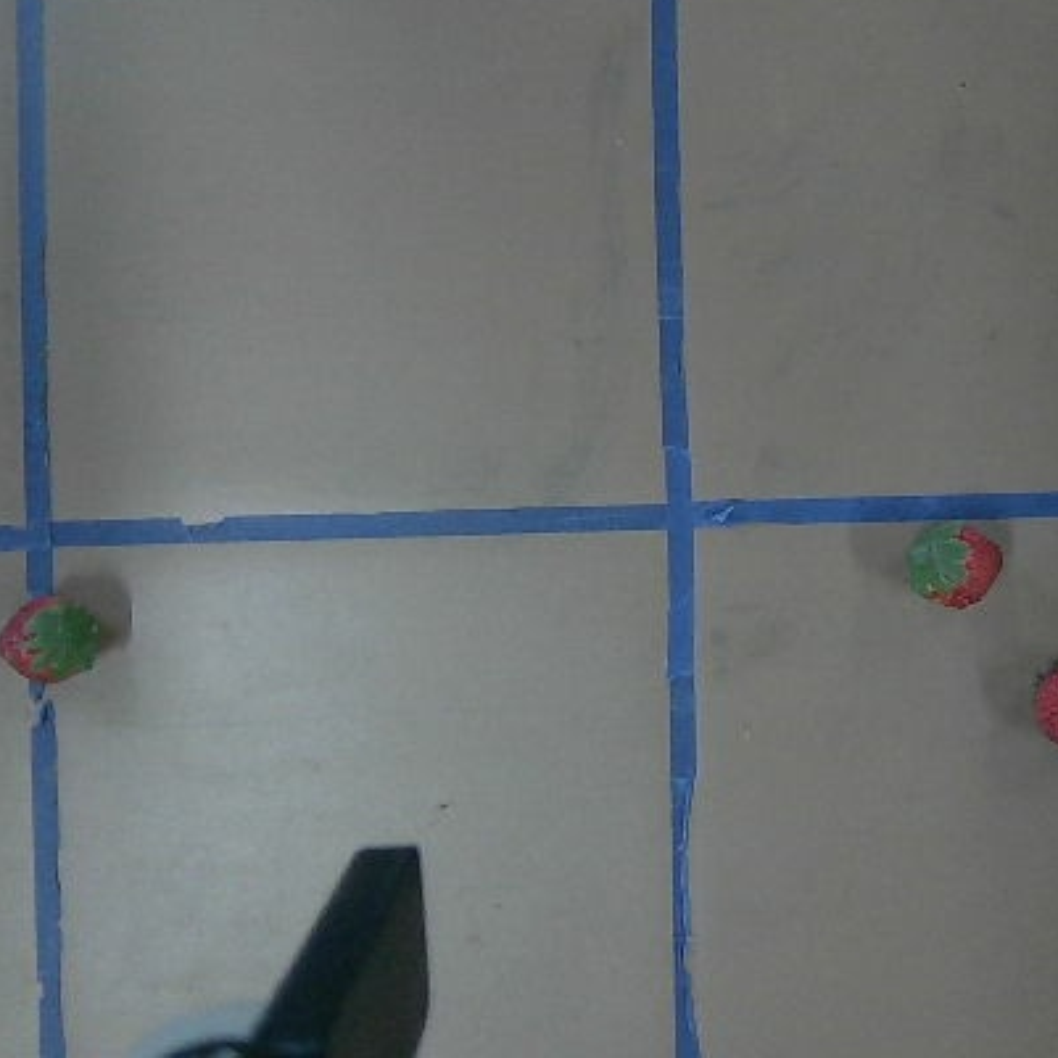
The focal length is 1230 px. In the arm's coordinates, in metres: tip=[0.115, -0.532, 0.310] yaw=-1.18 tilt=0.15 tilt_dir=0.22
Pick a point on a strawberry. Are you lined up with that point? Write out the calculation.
Strawberry: at (951, 558)
Going straight down, the gripper lands at: (717, 618)
Error right in the image ≈ 0.084 m
Error up in the image ≈ 0.022 m
Image right, in the arm's axes = (cos(yaw), sin(yaw)) = (cos(-1.18), sin(-1.18)) = (0.381, -0.925)
Image up, in the arm's axes = (-sin(yaw), cos(yaw)) = (0.925, 0.381)
Move = error right × image right + error up × image up = 0.084 × (0.381, -0.925) + 0.022 × (0.925, 0.381) = (0.052, -0.069) m
New position = tip + move = (0.115, -0.532) + (0.052, -0.069) = (0.167, -0.601) m
Distance to move = √(0.052² + (-0.069)²) = 0.086 m
Lined up (within 0.02 m)? 0.086 ≥ 0.02, so no
